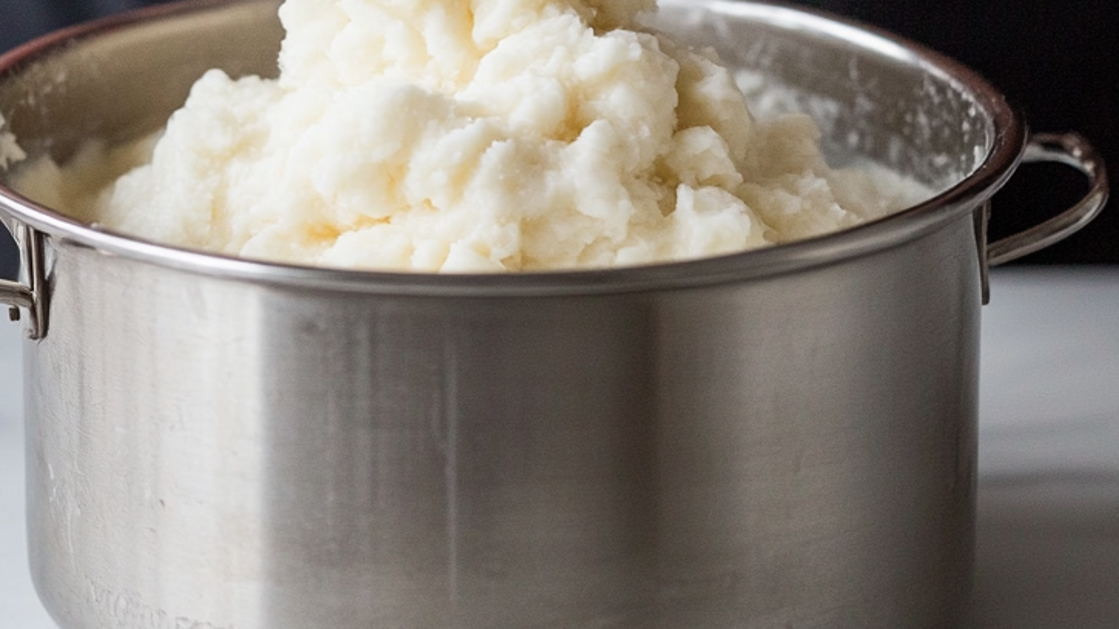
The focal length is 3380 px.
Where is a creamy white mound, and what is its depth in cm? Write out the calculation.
Pixel: (475, 119)
Endpoints: (11, 181), (919, 187)
Size in pixels = √((919 − 11)² + (187 − 181)²) = 908 px
True size ≈ 19.8 cm
Distance from the camera = focal length × true size ÷ size in pixels = 3380 × 19.8 ÷ 908 = 73.7 cm
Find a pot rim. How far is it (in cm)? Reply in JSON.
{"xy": [514, 281], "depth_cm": 64.4}
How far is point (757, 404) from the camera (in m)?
0.672
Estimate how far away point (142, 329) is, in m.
0.681
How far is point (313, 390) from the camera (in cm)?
66.2
